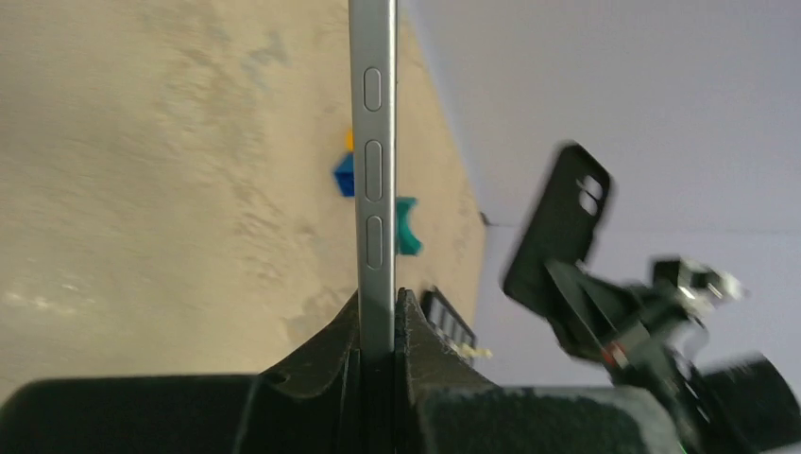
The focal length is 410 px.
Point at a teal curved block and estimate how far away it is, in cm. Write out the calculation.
Position in the image: (407, 243)
Opposite edges: (409, 198), (409, 254)
Size in pixels = 254 − 198 = 56 px
Actual size ≈ 7.7 cm
Depth = focal length × actual size / size in pixels = 410 × 7.7 / 56 = 56.4 cm
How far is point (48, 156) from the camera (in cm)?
18.9
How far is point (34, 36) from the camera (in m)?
0.184
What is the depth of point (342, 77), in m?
0.413
